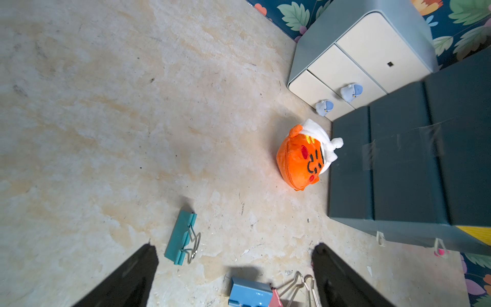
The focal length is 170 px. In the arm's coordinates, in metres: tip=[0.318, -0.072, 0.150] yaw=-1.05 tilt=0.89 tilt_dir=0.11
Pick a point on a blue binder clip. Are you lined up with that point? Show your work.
Blue binder clip: pixel (183, 234)
Spot straight below the gripper: (193, 233)
Error right in the image ≈ -0.009 m
Error up in the image ≈ -0.002 m
Image right, in the arm's axes = (cos(yaw), sin(yaw)) = (cos(-1.05), sin(-1.05)) = (0.498, -0.867)
Image up, in the arm's axes = (-sin(yaw), cos(yaw)) = (0.867, 0.498)
Move = error right · image right + error up · image up = -0.009 · (0.498, -0.867) + (-0.002) · (0.867, 0.498) = (-0.006, 0.007) m
Target = tip + move = (0.318, -0.072) + (-0.006, 0.007) = (0.312, -0.065) m
Distance to move = √((-0.006)² + 0.007²) = 0.009 m
Lined up (within 0.02 m)? 0.009 < 0.02, so yes
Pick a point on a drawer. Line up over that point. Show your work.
Drawer: pixel (336, 70)
Spot straight below the gripper: (193, 233)
Error right in the image ≈ 0.211 m
Error up in the image ≈ 0.237 m
Image right, in the arm's axes = (cos(yaw), sin(yaw)) = (cos(-1.05), sin(-1.05)) = (0.498, -0.867)
Image up, in the arm's axes = (-sin(yaw), cos(yaw)) = (0.867, 0.498)
Move = error right · image right + error up · image up = 0.211 · (0.498, -0.867) + 0.237 · (0.867, 0.498) = (0.311, -0.065) m
Target = tip + move = (0.318, -0.072) + (0.311, -0.065) = (0.629, -0.137) m
Distance to move = √(0.311² + (-0.065)²) = 0.318 m
Lined up already (within 0.02 m)? 0.318 ≥ 0.02, so no
